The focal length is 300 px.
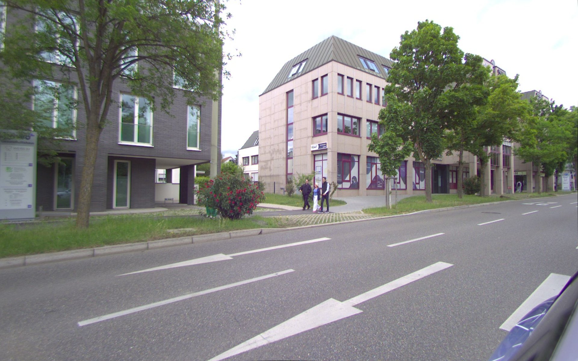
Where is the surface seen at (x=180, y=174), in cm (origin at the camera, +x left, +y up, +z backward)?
(844, 16, -2401)

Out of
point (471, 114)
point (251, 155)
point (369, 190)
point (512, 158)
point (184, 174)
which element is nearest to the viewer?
point (471, 114)

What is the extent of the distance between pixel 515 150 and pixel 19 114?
1942 inches

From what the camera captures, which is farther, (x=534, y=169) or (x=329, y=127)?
(x=534, y=169)

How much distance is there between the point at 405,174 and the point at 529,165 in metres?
26.9

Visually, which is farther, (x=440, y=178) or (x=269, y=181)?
(x=440, y=178)

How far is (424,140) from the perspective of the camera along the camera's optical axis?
19403 mm

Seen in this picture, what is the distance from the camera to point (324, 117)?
26.5 m

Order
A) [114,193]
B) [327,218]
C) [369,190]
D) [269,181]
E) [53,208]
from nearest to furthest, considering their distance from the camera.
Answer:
[327,218]
[53,208]
[114,193]
[369,190]
[269,181]

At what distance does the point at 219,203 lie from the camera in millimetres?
9304

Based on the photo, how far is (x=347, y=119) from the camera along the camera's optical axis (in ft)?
94.6

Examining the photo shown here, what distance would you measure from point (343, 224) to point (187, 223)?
4.99m

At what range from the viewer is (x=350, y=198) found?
22826 millimetres

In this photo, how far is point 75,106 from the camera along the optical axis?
9.05 meters

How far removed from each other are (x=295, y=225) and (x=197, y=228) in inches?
122

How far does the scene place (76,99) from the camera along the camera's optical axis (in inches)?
354

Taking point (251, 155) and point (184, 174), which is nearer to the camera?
point (184, 174)

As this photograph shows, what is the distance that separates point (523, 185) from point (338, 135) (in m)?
36.4

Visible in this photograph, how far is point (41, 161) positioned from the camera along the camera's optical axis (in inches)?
475

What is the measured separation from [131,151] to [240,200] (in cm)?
932

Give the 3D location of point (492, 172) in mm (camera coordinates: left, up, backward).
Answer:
(-30352, 675, -43706)

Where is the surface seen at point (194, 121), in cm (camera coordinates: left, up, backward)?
(557, 331, -1839)

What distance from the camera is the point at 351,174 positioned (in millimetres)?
26401
